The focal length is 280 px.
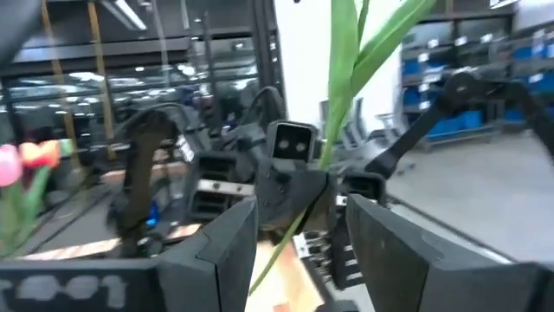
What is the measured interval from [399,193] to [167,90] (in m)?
3.451

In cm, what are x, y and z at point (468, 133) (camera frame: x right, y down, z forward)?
(319.6, -41.6, 467.6)

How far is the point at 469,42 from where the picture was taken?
178.88 inches

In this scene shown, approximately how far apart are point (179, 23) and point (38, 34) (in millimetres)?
1856

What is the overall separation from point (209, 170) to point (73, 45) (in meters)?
4.821

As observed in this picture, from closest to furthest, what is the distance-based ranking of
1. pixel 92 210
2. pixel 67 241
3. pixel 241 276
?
1. pixel 241 276
2. pixel 67 241
3. pixel 92 210

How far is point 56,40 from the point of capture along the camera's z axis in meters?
3.808

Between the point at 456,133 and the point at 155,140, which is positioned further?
the point at 456,133

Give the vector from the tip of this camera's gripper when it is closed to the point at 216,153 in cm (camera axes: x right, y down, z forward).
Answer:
(-6.5, -2.3, 13.9)

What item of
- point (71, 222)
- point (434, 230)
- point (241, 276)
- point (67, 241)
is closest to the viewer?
point (241, 276)

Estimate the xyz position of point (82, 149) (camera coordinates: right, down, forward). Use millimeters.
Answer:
(-2727, -127, 3862)

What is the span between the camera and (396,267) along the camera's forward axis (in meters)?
0.070

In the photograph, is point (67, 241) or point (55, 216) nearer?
point (67, 241)

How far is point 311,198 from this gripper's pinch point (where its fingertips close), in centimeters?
9.0

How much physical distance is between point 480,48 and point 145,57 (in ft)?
17.333

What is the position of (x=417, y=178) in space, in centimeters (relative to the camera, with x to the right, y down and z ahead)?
(173.8, 24.3, 349.5)

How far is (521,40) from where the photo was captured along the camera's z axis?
429.9 cm

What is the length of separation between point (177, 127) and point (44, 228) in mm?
3805

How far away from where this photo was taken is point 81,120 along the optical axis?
398.4 centimetres

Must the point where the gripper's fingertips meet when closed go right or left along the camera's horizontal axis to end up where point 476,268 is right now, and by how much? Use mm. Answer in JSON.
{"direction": "right", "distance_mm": 24}

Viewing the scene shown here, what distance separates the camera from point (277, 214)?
22.6 cm

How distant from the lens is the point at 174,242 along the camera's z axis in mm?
684

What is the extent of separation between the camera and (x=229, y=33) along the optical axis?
431.6 cm

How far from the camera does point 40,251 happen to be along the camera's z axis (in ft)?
8.572

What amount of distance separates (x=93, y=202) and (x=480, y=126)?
239.78 inches

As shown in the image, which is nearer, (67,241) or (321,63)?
(67,241)

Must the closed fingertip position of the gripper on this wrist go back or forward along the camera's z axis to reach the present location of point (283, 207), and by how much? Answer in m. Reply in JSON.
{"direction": "forward", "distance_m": 0.113}
